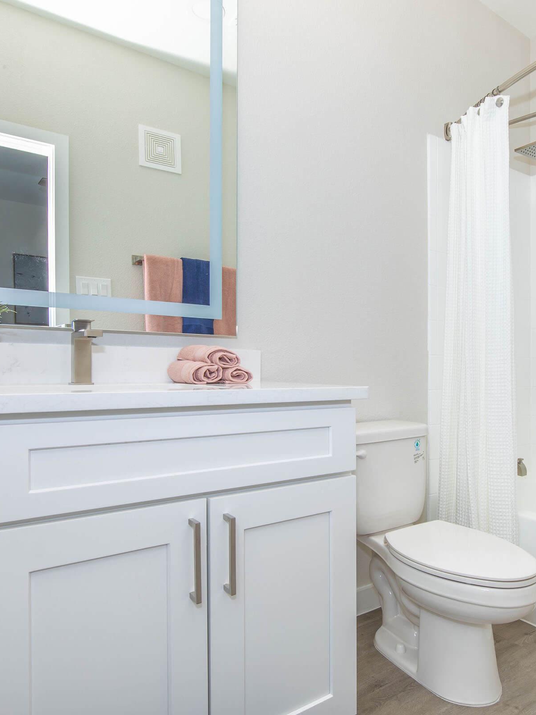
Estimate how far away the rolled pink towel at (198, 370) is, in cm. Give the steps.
Edges: (167, 370), (222, 374)
True size ≈ 14.2 cm
Size in pixels = √((222 − 167)² + (374 − 370)²) = 55 px
Focal length ≈ 540 px
Distance = focal length × true size ÷ size in pixels = 540 × 14.2 ÷ 55 = 139.4 cm
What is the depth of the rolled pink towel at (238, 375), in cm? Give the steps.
Edges: (221, 375), (252, 375)
True size ≈ 8.3 cm
Size in pixels = 252 − 221 = 31 px
Distance = focal length × true size ÷ size in pixels = 540 × 8.3 ÷ 31 = 144.6 cm
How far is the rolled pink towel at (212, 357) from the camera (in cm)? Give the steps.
Edges: (179, 351), (239, 361)
True size ≈ 16.6 cm
Size in pixels = √((239 − 179)² + (361 − 351)²) = 61 px
Distance = focal length × true size ÷ size in pixels = 540 × 16.6 ÷ 61 = 147.0 cm
